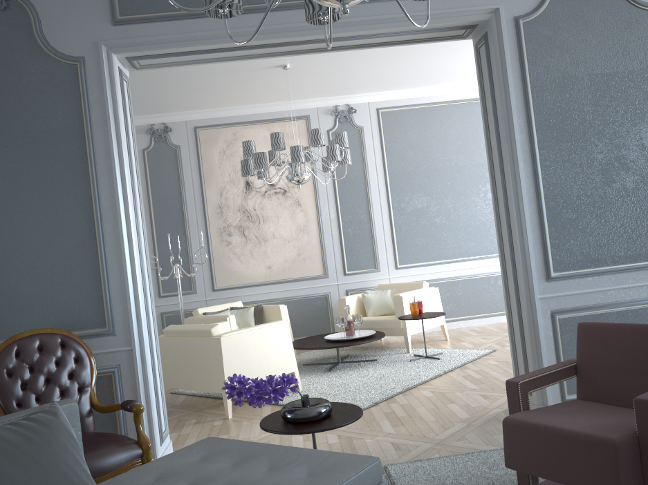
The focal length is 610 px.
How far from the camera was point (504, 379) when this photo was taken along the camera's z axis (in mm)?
4306

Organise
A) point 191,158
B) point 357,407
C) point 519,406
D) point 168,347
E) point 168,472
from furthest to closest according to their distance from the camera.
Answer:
point 191,158 → point 168,347 → point 357,407 → point 519,406 → point 168,472

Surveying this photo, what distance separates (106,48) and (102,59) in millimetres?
71

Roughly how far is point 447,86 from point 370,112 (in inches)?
36.4

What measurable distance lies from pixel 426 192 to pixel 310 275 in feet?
5.29

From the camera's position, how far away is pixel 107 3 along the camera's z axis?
3171 mm

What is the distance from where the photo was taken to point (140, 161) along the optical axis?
6.75 m

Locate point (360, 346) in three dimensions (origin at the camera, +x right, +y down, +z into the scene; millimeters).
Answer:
(386, 1097, 6466)

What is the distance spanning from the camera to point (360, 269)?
6891mm

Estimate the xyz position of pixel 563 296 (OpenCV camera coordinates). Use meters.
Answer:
(1.29, 0.29, 3.30)

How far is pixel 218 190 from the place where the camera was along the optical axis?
680 centimetres

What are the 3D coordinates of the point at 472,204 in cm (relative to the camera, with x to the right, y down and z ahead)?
(170, -43, 700)

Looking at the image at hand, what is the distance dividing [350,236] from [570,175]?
3.73 m

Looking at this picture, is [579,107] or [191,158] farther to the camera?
[191,158]

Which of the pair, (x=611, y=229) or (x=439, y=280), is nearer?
(x=611, y=229)

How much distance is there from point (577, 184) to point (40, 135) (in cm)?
284

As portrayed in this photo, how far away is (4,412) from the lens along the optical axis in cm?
271

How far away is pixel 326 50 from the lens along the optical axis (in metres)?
3.49

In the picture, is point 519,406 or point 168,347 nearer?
point 519,406

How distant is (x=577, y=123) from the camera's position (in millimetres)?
3326

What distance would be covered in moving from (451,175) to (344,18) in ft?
13.1

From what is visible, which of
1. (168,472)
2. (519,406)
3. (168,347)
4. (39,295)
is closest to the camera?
(168,472)

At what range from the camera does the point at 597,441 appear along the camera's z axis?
1.94m
